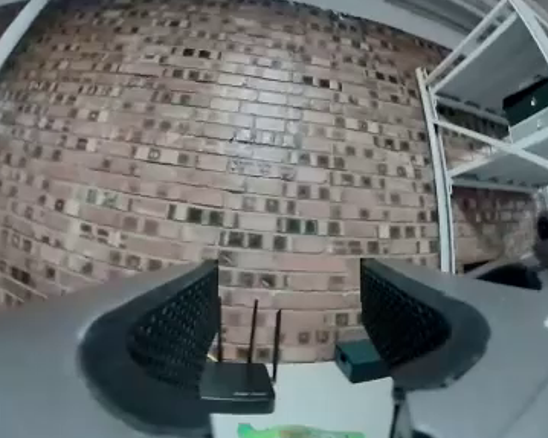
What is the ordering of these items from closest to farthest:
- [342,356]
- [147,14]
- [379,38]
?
[342,356] → [147,14] → [379,38]

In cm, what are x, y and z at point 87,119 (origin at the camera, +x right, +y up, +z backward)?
(-73.1, 33.1, -70.6)

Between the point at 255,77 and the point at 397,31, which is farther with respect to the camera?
the point at 397,31

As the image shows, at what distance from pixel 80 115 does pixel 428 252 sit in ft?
4.83

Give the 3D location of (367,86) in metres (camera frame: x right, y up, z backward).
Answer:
(0.419, 0.577, -0.854)

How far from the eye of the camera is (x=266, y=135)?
0.78 m

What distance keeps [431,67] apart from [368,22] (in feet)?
1.48

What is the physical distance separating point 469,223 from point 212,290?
46.11 inches

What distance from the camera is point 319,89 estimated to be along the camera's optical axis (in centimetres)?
82.4

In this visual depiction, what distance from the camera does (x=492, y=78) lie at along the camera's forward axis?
0.64m

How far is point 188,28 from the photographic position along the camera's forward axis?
775mm

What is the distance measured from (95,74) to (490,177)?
182.0 cm

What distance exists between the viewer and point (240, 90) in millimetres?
785

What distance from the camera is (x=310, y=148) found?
0.80 meters

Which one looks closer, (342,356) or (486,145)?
(342,356)

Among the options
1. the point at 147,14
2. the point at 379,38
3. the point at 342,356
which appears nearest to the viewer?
the point at 342,356

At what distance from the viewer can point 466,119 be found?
2.997 feet

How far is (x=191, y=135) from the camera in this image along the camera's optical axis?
752 mm

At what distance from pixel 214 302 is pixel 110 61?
114.6 centimetres

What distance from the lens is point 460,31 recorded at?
3.695 feet

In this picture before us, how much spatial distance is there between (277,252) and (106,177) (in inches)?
24.98

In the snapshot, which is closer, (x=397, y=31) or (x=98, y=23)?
(x=98, y=23)

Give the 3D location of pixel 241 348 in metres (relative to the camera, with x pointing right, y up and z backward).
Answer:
(-0.102, -0.413, -0.725)
